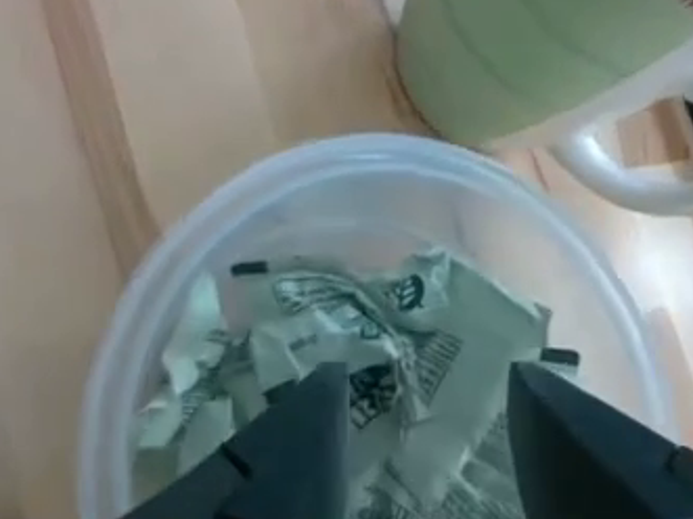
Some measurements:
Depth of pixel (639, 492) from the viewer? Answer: approx. 67 mm
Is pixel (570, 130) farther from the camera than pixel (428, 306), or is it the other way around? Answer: pixel (570, 130)
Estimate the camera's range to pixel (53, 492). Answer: approx. 163 mm
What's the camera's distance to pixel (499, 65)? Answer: approx. 179 mm
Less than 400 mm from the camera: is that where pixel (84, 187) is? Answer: yes
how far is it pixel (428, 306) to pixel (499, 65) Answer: approx. 88 mm
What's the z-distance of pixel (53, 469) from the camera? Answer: approx. 164 mm
